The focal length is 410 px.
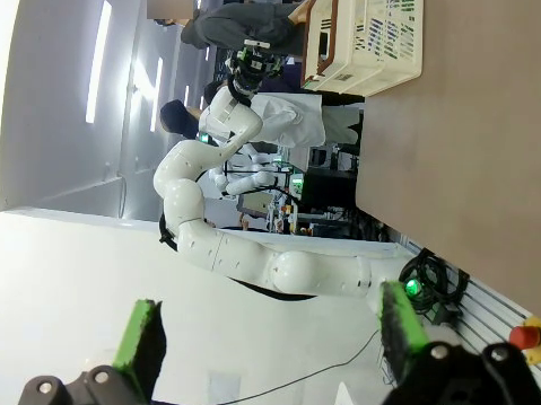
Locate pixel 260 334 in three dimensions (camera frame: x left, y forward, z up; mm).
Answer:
(54, 2065, -695)

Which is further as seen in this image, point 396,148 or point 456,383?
point 396,148

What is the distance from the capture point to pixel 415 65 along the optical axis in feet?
2.607

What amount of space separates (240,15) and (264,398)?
6.686 ft

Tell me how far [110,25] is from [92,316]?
2317mm

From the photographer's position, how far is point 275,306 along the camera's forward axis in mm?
2050

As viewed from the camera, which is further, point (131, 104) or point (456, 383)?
point (131, 104)

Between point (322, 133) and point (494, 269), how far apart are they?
1.664 m

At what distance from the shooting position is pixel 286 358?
210.4 cm

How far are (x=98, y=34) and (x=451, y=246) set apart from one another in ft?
9.902

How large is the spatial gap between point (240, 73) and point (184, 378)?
166.2 centimetres

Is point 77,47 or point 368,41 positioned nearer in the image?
point 368,41

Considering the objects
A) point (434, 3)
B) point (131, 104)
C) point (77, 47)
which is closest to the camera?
point (434, 3)

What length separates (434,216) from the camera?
2.360 feet

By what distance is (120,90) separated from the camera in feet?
11.295

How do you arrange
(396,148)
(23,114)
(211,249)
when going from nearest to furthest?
(396,148)
(211,249)
(23,114)

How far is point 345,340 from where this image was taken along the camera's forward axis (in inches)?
83.73

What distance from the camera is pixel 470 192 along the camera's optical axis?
1.969ft

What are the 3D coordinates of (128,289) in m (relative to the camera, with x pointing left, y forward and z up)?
(0.718, 1.943, -0.443)

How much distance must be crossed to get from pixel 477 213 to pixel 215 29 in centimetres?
160.7

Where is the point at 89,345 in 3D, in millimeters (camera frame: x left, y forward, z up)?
(973, 1957, -780)

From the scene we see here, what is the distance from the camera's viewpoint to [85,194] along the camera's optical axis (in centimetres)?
298.0

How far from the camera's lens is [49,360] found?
6.361 feet
